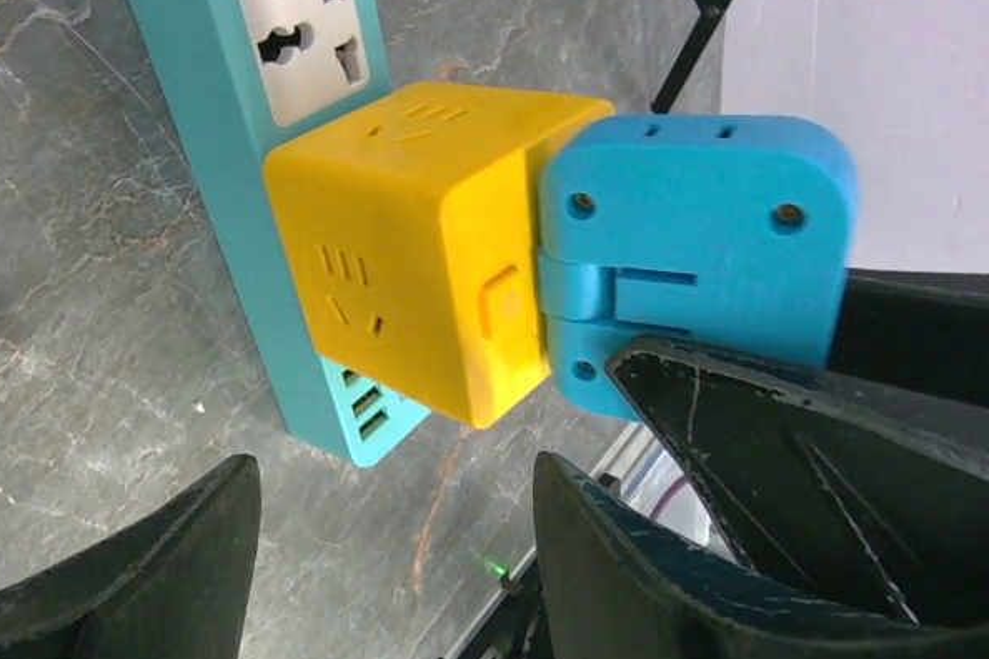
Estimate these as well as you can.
If they were matching objects, which would take up fewer pixels in this wrist-camera shot, the blue cube adapter at (698, 207) or the teal power strip at (345, 411)?

the teal power strip

Tapping the blue cube adapter at (698, 207) on its left edge sends it which way, toward the centre or away from the centre of the image?

away from the centre

If a ripple spread out evenly in all directions from the camera, which object would it pass first, the yellow socket cube at (403, 185) or the teal power strip at (345, 411)?

the yellow socket cube

If this photo were flipped top-to-bottom, would the blue cube adapter at (698, 207) be to the right or left of the yellow socket cube at (403, 185)?

right

